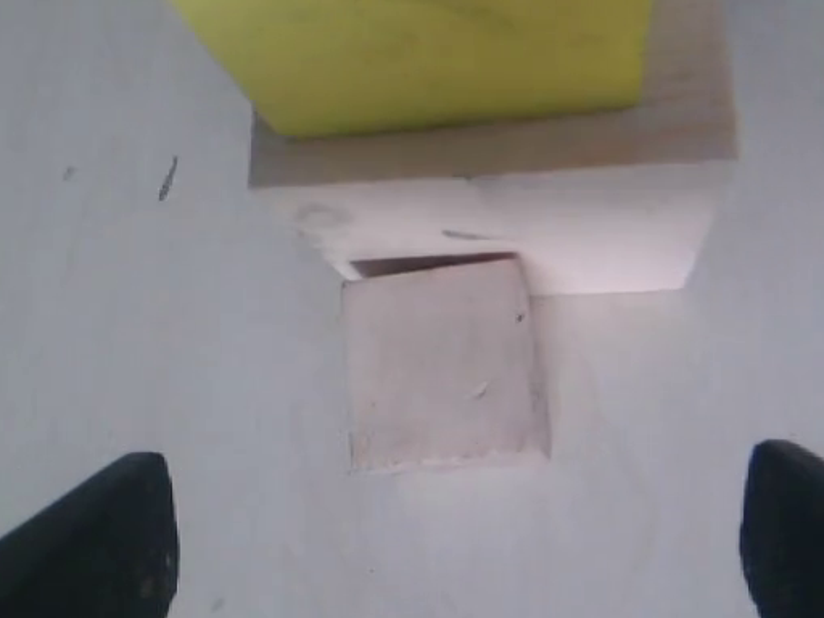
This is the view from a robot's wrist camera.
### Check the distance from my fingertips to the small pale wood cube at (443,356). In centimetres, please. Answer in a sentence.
Right now, the small pale wood cube at (443,356) is 4.8 centimetres from the gripper tips.

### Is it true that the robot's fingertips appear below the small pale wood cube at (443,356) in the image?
Yes.

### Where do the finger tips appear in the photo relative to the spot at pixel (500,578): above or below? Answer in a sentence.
The finger tips appear above the spot at pixel (500,578) in the photo.

